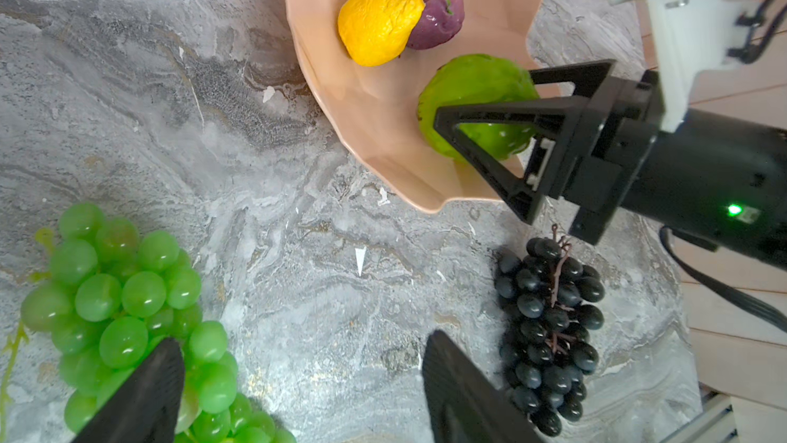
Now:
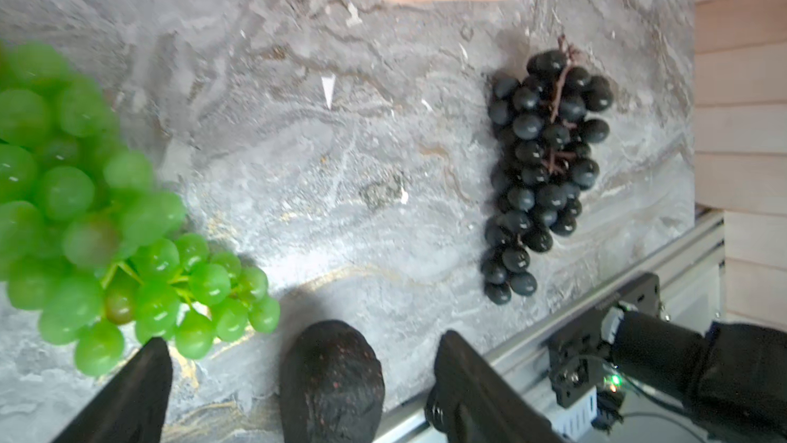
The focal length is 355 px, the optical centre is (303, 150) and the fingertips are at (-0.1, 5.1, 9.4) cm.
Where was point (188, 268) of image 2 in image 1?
[234, 430]
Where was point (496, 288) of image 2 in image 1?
out of view
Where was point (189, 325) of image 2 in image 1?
out of view
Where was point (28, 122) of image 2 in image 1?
[150, 299]
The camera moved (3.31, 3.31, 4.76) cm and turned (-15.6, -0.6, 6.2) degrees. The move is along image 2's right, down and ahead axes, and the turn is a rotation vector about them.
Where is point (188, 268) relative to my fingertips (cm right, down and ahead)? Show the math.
In image 1: (234, 430)
Lens distortion: small
Without the rotation = (234, 430) rotated by (15.6, 0.6, -6.2) degrees = (269, 303)
Parallax in x = 269 - 188 = 81 px
Pixels from centre = 269 - 303 = -34 px
Depth = (focal length * move right - pixels from centre * move ahead) / parallax = (355 * 3.31 - (-34) * 4.76) / 81 = (1175.05 - (-161.84)) / 81 = 1336.89 / 81 = 16.5 cm
Right of the camera ~ -5.3 cm
Down from the camera ~ 5.1 cm
Offset = (right, down, depth) - fingertips = (-5.3, 5.1, 16.5) - (-0.1, 5.1, 9.4) = (-5.2, 0.0, 7.1) cm
Between the fingers? no
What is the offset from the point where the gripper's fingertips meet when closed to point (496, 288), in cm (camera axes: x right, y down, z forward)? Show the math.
In image 1: out of view, so can't triangulate
Depth ~ 28.7 cm
Right of the camera ~ 15.7 cm
Down from the camera ~ 10.4 cm
Offset = (right, down, depth) - fingertips = (15.7, 10.4, 28.7) - (-0.1, 5.1, 9.4) = (15.8, 5.3, 19.3) cm
Between the fingers? no
